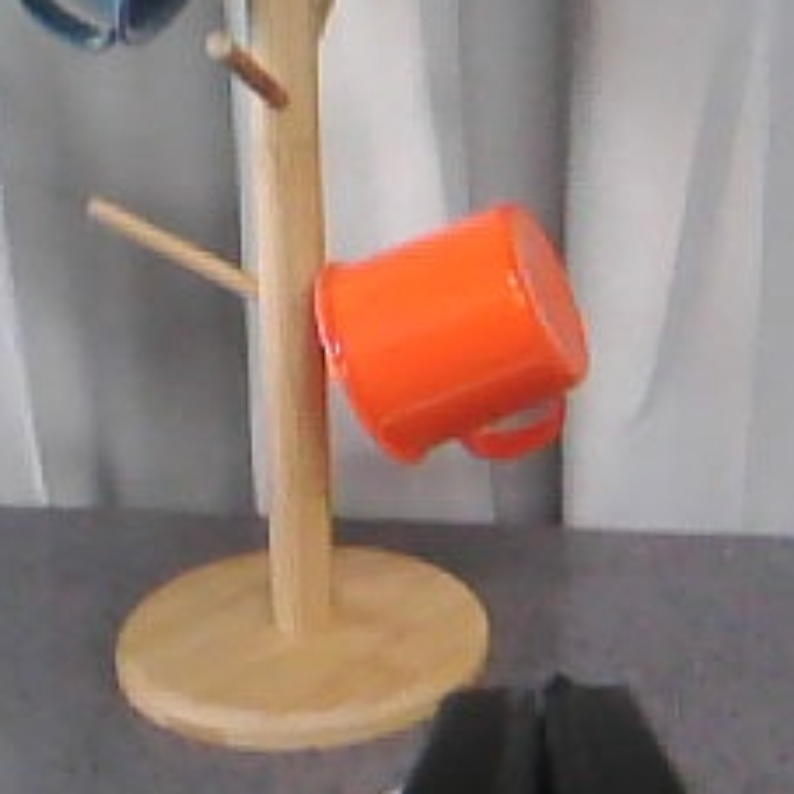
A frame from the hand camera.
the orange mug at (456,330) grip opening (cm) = 8
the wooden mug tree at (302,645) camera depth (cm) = 61
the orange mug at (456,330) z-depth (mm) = 547
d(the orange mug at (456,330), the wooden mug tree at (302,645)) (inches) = 5
